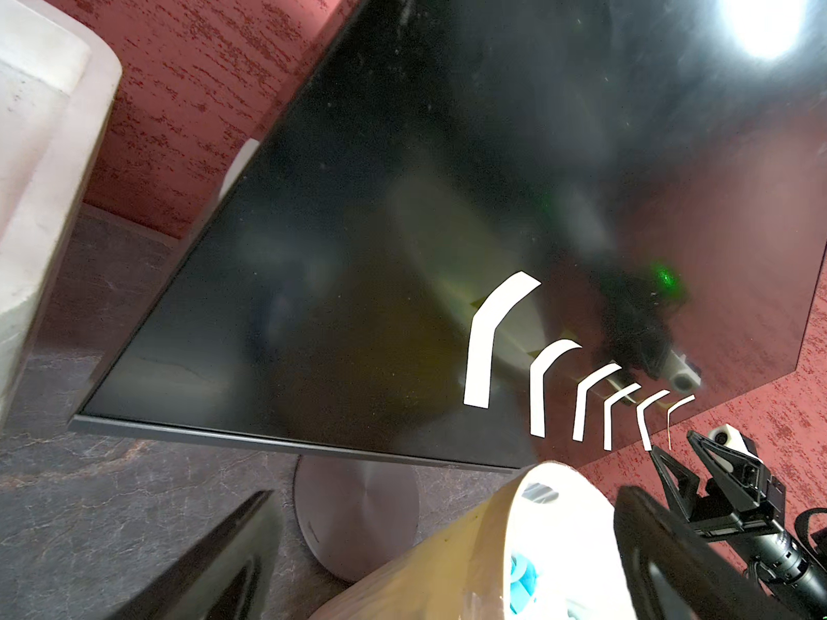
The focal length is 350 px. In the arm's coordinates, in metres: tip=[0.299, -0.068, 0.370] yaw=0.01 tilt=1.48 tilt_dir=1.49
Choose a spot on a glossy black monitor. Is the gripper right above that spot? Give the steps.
Glossy black monitor: at (577, 166)
Spot straight below the gripper: below the image
Offset right in the image ≈ -0.008 m
Offset up in the image ≈ 0.086 m
Image right, in the arm's axes = (cos(yaw), sin(yaw)) = (cos(0.01), sin(0.01)) = (1.000, 0.010)
Image up, in the arm's axes = (-sin(yaw), cos(yaw)) = (-0.010, 1.000)
Move = offset right × image right + offset up × image up = -0.008 × (1.000, 0.010) + 0.086 × (-0.010, 1.000) = (-0.009, 0.086) m
Goal = tip + move = (0.299, -0.068) + (-0.009, 0.086) = (0.290, 0.018) m
Distance to move = √((-0.009)² + 0.086²) = 0.086 m
Lined up (within 0.02 m)? 0.086 ≥ 0.02, so no
